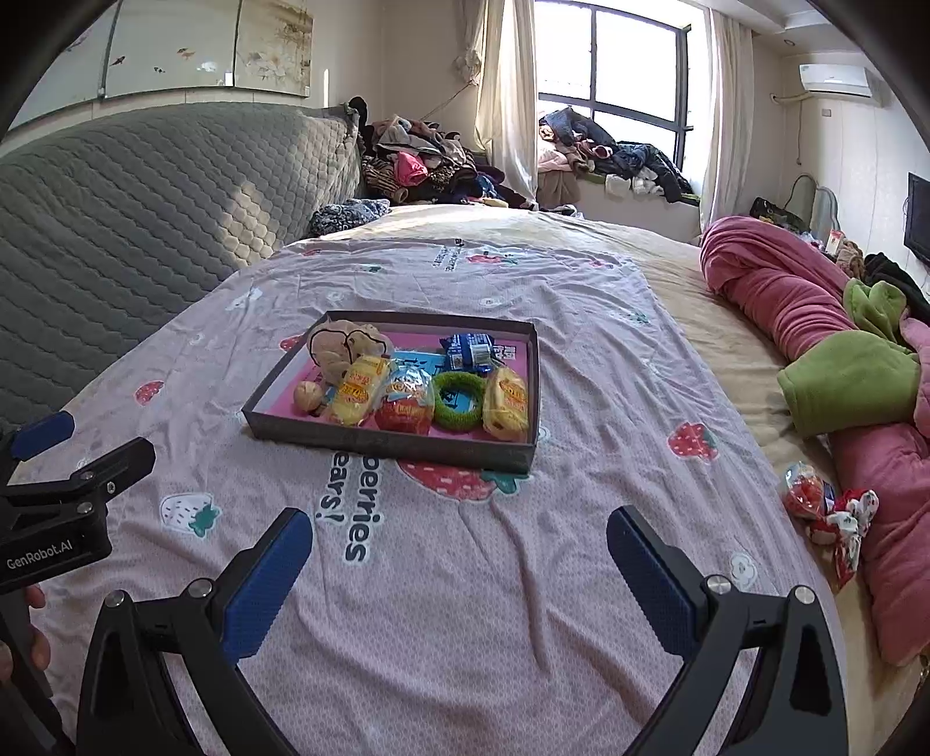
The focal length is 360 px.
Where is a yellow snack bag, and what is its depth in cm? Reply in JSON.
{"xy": [505, 416], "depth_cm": 31.6}
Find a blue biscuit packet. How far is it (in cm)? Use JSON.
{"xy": [469, 353], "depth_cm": 41.3}
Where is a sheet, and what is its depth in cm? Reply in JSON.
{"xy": [476, 618], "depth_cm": 20.3}
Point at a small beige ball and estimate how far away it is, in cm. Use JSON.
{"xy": [308, 395], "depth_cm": 35.7}
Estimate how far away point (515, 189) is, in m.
2.061
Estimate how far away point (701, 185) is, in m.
1.963
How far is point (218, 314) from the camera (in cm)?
55.6
